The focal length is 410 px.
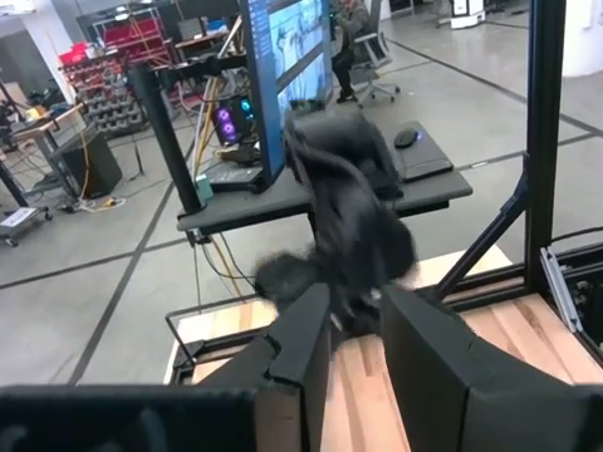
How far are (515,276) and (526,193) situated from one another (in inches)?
8.93

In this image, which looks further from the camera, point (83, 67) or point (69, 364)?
point (83, 67)

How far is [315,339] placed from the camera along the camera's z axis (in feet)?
0.243

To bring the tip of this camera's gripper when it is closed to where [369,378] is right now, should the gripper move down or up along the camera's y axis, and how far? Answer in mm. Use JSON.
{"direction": "down", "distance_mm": 262}

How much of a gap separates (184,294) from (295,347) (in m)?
2.685

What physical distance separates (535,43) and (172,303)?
7.951ft

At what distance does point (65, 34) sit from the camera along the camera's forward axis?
4914 mm

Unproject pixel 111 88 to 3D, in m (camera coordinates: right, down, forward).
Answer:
(-2.221, -1.608, 4.843)

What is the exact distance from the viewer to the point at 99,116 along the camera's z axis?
499.2 centimetres

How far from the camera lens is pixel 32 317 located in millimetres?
2841

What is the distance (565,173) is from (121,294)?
10.413ft

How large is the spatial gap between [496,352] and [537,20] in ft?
2.089

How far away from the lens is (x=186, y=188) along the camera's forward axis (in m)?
1.111

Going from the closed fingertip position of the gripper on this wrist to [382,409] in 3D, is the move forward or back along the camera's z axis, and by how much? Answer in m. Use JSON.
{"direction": "forward", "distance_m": 0.576}

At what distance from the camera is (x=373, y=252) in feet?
1.091

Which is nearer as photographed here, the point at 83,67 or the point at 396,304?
the point at 396,304

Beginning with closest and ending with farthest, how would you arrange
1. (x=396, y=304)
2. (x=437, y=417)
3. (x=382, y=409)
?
(x=437, y=417) → (x=396, y=304) → (x=382, y=409)

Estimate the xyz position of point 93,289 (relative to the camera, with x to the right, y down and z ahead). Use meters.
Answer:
(-1.479, 0.453, 2.942)

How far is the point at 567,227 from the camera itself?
7.428 feet

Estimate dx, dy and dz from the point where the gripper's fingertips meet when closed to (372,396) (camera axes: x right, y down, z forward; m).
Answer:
(0.112, 0.282, 0.603)

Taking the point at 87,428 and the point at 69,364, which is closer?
the point at 87,428

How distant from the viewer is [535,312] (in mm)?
800

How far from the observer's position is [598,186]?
2530 millimetres

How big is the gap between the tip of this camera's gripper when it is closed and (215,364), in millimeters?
832

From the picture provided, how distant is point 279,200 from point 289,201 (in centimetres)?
3.6

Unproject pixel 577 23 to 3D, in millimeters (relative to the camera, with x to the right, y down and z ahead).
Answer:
(2657, -1956, 3792)

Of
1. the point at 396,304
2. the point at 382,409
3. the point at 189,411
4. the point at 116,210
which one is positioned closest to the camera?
the point at 189,411
